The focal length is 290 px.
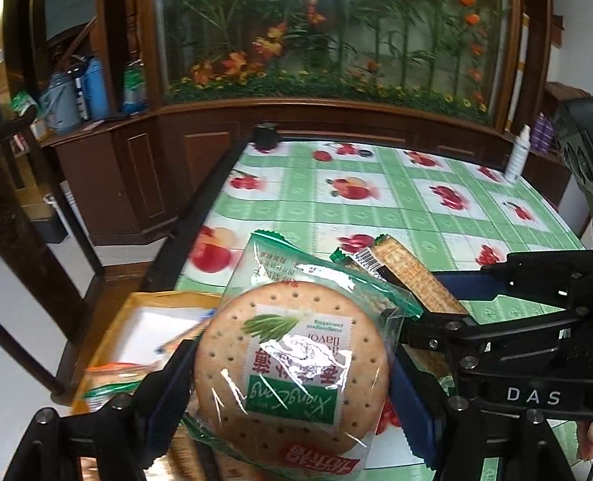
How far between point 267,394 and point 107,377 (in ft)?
0.541

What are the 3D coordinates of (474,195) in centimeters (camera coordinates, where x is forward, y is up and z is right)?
(54.9, 10.7, 39.0)

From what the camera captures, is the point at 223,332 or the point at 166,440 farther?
the point at 223,332

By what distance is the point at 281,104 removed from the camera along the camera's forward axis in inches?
48.35

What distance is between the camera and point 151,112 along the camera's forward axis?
1.208 meters

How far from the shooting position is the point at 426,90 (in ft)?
4.021

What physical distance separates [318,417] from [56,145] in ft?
5.632

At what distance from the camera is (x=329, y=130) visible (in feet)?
4.277

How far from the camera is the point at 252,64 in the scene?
1.151 metres

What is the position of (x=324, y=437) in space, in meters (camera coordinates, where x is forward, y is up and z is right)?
(0.084, -0.068, 0.010)

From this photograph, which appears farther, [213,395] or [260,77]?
[260,77]

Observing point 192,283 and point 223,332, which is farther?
point 192,283

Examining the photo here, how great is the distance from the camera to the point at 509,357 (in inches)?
3.00

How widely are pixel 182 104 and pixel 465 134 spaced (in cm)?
141.7

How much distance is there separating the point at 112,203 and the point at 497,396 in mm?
1688

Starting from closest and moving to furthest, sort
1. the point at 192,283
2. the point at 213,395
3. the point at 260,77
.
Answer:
the point at 213,395 < the point at 192,283 < the point at 260,77

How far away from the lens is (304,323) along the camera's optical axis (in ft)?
0.350

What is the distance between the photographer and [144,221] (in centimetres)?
146.8

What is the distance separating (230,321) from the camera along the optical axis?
0.107 m

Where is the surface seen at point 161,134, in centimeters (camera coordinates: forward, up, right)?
(129.2, 55.6, -67.3)

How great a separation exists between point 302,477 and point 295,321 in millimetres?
62

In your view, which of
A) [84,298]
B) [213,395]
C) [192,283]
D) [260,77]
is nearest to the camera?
[213,395]

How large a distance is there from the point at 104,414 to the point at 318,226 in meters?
0.387
